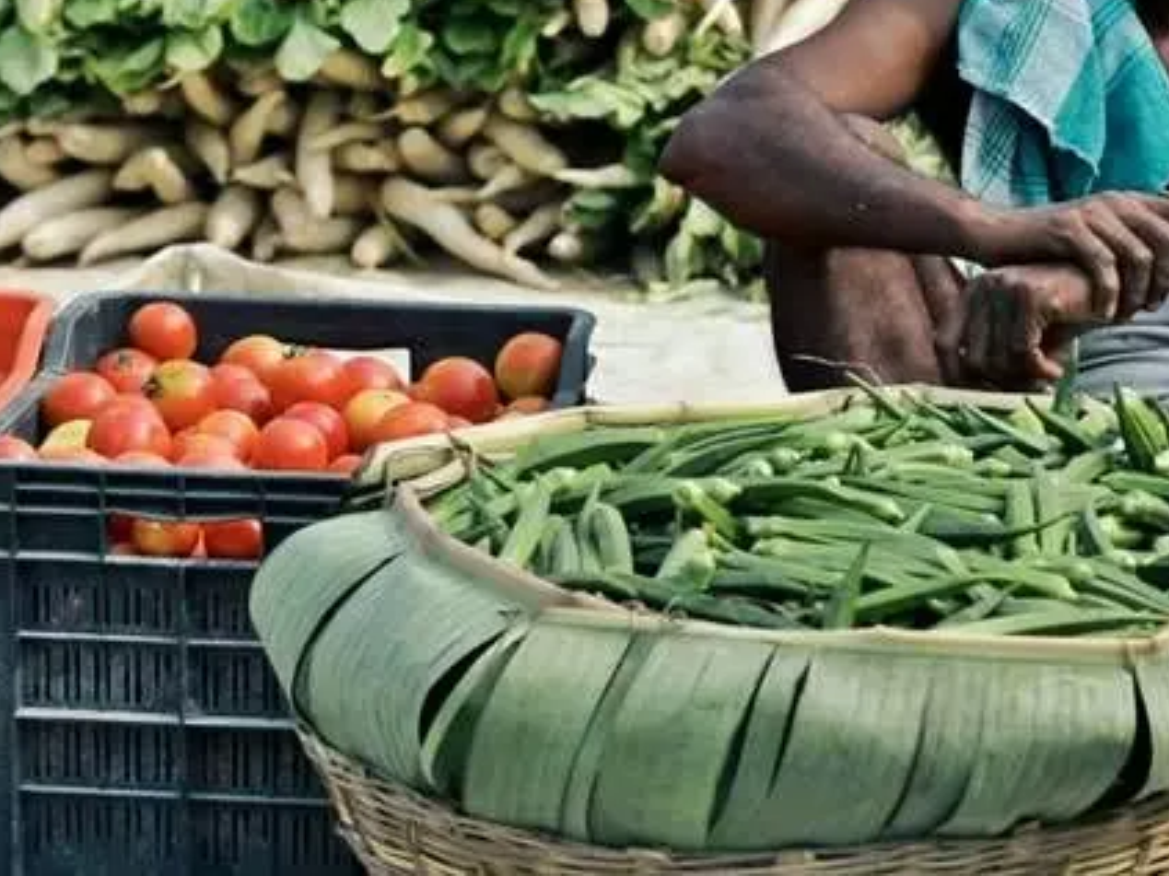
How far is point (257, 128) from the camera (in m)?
6.758
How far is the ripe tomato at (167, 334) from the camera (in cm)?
453.1
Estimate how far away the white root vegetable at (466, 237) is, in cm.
674.2
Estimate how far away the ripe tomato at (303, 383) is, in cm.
431.6
